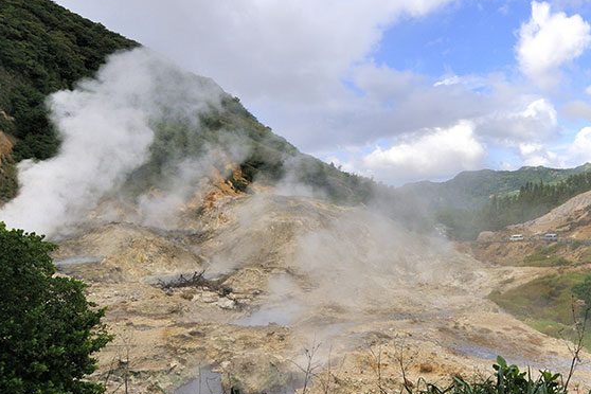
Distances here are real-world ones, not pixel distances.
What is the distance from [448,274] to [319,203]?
1606 cm

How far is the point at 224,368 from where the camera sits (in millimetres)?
13883

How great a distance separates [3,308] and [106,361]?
8.30 metres

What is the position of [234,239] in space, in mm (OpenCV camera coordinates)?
(-5120, 3696, 34042)

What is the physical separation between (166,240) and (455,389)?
29.3m

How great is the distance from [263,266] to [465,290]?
58.1 feet

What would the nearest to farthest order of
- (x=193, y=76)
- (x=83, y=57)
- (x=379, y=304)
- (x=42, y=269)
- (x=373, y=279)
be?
1. (x=42, y=269)
2. (x=379, y=304)
3. (x=373, y=279)
4. (x=83, y=57)
5. (x=193, y=76)

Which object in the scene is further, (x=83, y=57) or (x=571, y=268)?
(x=83, y=57)

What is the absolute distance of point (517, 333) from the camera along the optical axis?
19573 mm

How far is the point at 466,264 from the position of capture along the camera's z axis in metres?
41.1

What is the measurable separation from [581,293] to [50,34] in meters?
63.3

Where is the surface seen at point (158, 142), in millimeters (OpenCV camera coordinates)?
(-14670, -5975, 43311)

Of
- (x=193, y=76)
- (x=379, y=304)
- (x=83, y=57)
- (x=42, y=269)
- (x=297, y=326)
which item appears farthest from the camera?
(x=193, y=76)

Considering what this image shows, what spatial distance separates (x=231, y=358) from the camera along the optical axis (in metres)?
14.6

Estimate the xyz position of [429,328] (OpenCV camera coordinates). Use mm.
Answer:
(7338, 7178, 20276)

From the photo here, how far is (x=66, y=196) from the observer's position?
3317 centimetres

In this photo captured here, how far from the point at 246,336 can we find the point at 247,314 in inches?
176

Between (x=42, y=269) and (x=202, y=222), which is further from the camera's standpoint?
(x=202, y=222)

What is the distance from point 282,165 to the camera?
56745 millimetres

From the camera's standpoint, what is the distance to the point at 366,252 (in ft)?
125

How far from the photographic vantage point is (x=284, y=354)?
15488mm

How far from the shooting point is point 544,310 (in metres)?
24.0

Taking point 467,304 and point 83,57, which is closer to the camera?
point 467,304
